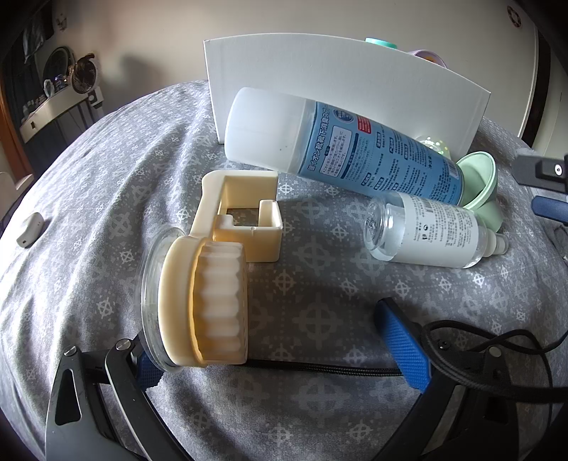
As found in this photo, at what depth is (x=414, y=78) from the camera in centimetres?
14.2

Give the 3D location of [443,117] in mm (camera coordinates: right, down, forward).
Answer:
(176, -127, 163)

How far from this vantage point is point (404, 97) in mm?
162

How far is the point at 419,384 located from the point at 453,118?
25.4cm

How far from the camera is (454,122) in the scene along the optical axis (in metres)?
0.163

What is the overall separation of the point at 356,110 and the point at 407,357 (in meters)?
0.211

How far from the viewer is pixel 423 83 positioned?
0.143 meters

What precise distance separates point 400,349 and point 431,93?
9.05 inches

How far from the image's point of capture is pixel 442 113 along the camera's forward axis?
16.1 cm

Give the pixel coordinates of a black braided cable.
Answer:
[320,367]

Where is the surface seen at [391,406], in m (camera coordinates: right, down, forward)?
(0.057, 0.091, 0.076)

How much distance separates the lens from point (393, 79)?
15.0 centimetres

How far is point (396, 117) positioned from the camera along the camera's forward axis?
0.595 ft

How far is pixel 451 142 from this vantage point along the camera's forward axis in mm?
183
